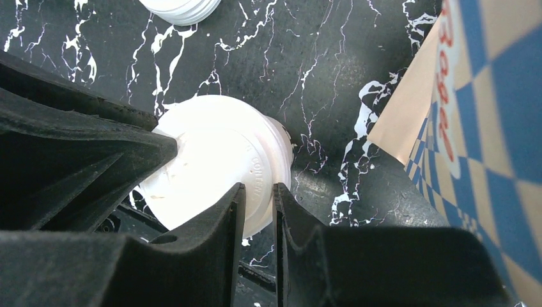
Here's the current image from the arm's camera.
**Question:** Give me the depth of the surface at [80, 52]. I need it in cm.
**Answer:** 30.9

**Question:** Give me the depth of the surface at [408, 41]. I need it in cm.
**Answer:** 22.7

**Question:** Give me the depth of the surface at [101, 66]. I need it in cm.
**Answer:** 30.5

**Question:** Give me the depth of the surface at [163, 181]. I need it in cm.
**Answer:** 15.8

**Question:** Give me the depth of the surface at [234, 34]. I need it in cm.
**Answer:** 26.2

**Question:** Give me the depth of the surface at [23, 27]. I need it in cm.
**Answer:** 32.4

